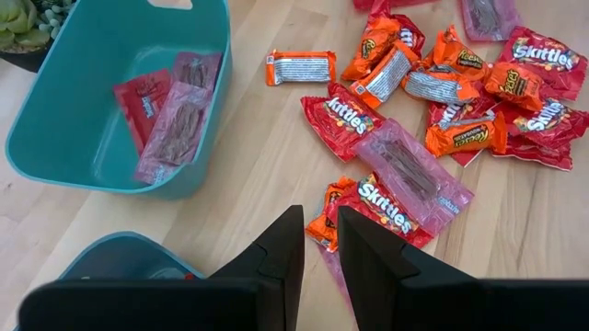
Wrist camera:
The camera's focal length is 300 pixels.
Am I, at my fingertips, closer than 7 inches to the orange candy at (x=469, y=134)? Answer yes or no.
no
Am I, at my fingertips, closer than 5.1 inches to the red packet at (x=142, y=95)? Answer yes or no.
no
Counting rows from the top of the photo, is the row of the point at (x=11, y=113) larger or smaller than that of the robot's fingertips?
smaller
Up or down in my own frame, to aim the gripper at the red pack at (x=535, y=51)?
up
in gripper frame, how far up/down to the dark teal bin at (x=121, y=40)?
3.0 inches up
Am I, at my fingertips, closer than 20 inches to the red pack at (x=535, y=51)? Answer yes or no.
yes
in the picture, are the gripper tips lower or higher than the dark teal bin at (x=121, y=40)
lower
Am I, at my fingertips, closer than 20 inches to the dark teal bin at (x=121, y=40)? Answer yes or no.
yes
